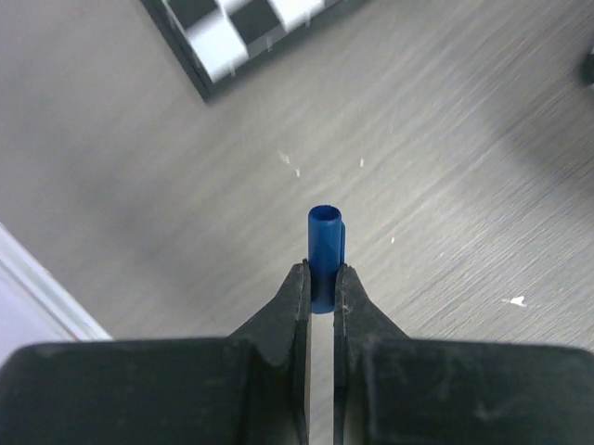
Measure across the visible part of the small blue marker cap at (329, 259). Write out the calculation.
Physical size ≈ 1.2 cm
Edge pixels: (308, 259), (343, 259)
Apparent size = 343 - 308 = 35 px
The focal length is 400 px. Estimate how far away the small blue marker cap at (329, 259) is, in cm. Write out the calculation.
Distance = focal length * physical size / apparent size = 400 * 1.2 / 35 = 13.7 cm
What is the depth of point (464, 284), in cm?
36.4
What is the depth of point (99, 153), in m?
0.357
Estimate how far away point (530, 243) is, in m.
0.354
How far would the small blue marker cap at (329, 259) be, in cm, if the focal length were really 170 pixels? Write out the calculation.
Distance = focal length * physical size / apparent size = 170 * 1.2 / 35 = 5.8 cm
